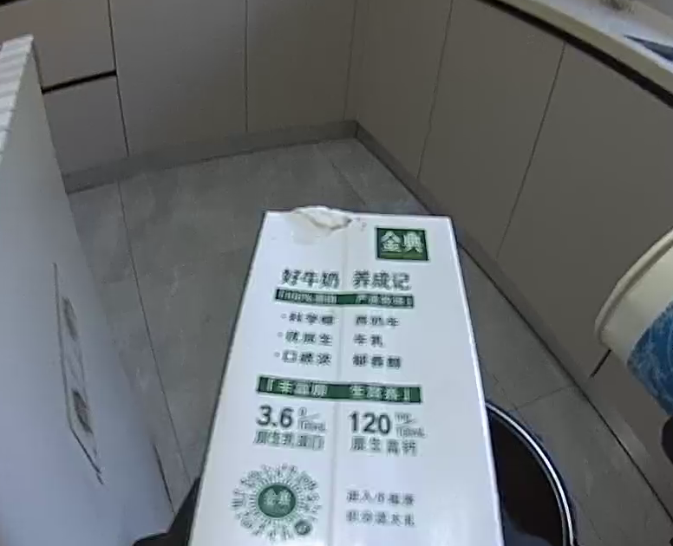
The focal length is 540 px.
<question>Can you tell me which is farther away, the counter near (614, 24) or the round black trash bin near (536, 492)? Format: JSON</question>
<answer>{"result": "counter"}</answer>
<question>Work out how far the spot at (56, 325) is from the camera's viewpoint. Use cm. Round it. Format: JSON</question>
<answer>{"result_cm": 37}</answer>
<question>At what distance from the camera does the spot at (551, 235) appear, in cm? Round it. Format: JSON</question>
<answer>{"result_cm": 122}</answer>
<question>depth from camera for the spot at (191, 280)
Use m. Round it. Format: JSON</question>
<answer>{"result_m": 1.44}</answer>
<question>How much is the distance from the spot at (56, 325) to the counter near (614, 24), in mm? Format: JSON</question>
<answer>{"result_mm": 1270}</answer>
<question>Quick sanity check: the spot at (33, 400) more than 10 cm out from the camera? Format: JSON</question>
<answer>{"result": true}</answer>
